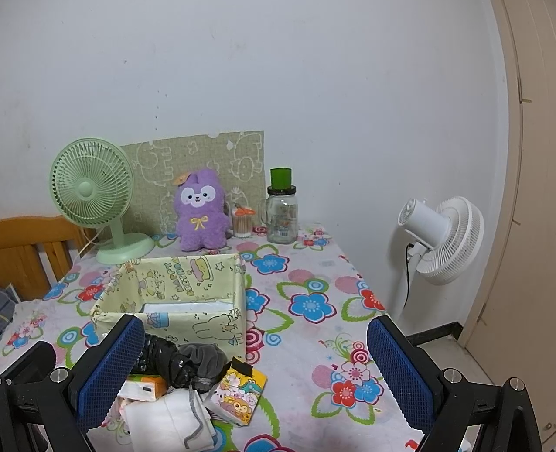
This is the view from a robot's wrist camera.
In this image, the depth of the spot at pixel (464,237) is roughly 61 cm.
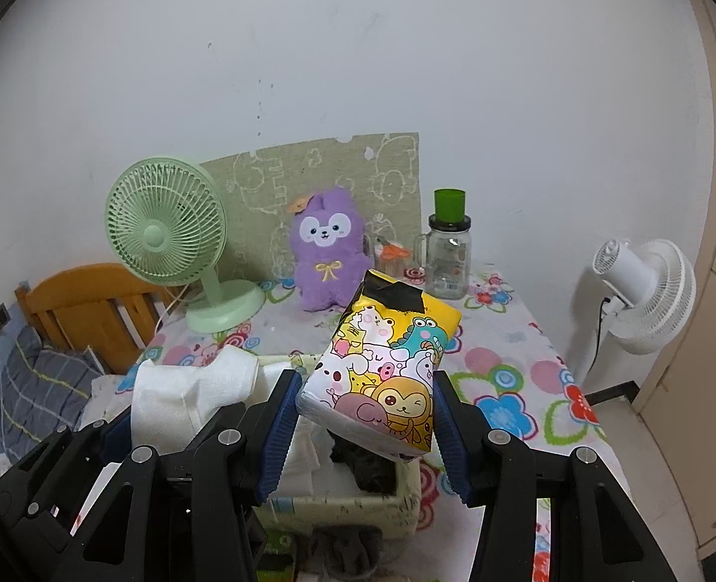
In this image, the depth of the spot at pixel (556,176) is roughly 54 cm.
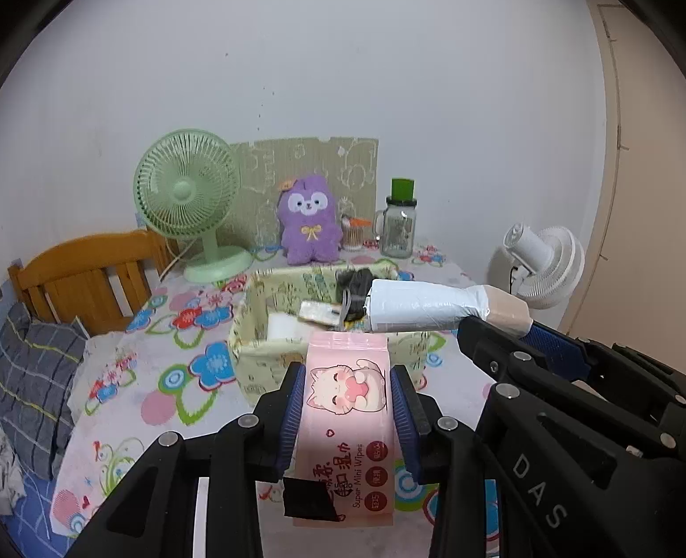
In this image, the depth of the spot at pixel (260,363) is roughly 23 cm.
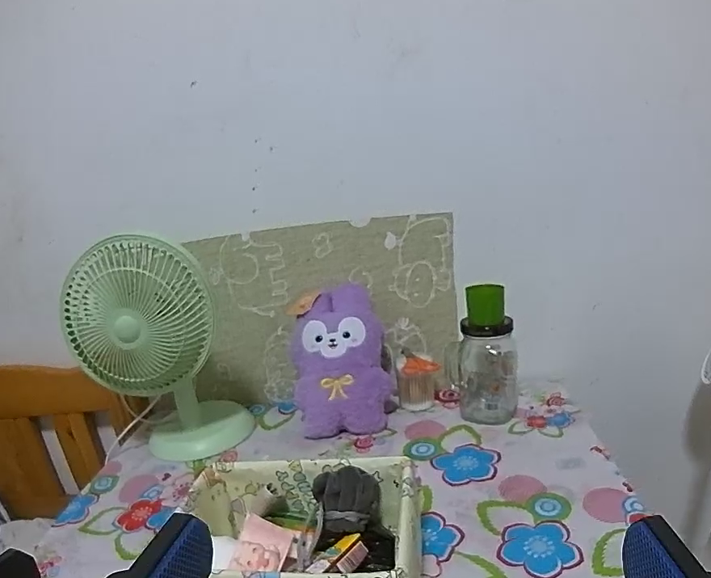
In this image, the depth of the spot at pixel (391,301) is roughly 77 cm.
